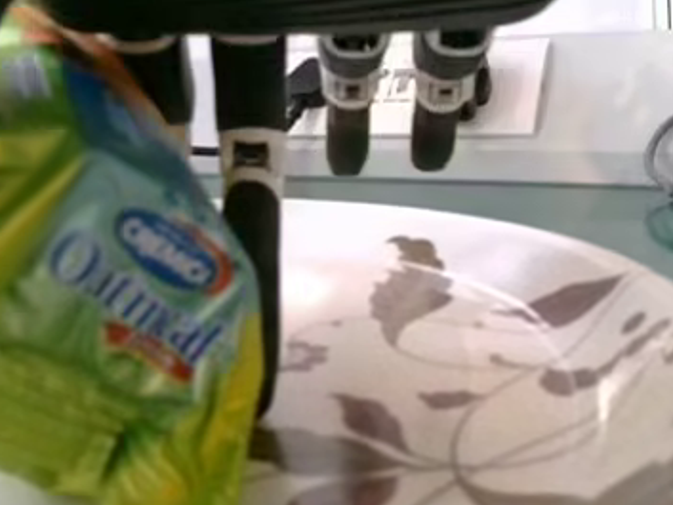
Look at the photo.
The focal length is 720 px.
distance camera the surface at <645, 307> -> 12.7 centimeters
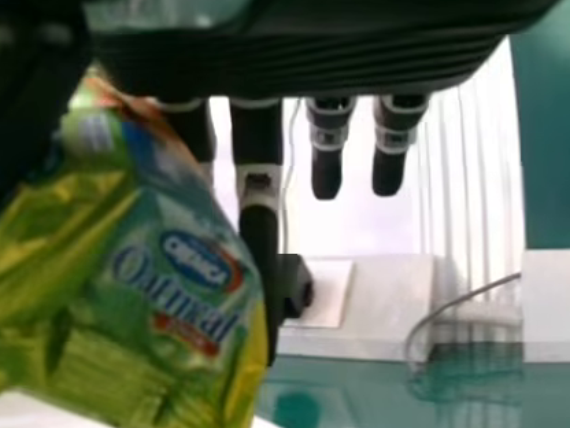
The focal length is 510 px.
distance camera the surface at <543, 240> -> 50.4 centimeters
